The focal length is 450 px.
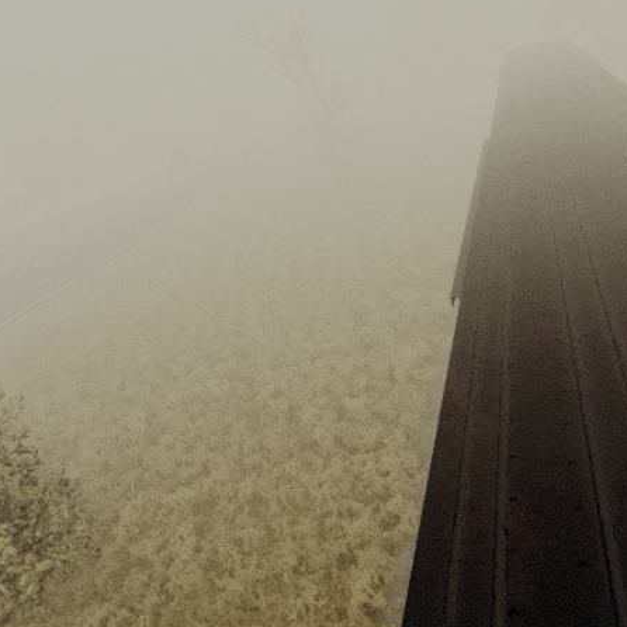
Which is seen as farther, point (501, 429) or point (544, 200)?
point (544, 200)

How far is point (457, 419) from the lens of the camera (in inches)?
148

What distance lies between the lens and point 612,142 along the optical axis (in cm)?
828

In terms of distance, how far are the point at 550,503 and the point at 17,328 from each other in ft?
70.9

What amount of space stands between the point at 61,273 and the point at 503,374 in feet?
81.7

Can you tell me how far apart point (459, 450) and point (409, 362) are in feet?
30.3

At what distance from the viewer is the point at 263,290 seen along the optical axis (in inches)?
702

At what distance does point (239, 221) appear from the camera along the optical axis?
83.6 ft

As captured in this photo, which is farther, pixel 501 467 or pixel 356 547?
pixel 356 547

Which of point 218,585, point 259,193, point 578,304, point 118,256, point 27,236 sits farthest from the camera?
point 27,236

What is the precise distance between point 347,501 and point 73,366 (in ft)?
38.3

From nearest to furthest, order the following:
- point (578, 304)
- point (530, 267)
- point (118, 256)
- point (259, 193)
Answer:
point (578, 304) → point (530, 267) → point (118, 256) → point (259, 193)

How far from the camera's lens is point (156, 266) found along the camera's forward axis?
70.7ft

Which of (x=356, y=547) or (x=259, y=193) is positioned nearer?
(x=356, y=547)

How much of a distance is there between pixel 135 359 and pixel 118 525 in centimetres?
704

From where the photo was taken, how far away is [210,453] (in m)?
10.9

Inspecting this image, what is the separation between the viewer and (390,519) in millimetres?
8940

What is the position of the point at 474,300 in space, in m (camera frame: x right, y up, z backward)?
(1.77, 0.18, -5.15)

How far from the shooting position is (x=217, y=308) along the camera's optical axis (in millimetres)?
17805

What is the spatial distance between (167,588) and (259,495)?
7.76 feet

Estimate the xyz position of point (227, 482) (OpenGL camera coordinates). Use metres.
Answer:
(-1.95, -3.68, -10.15)
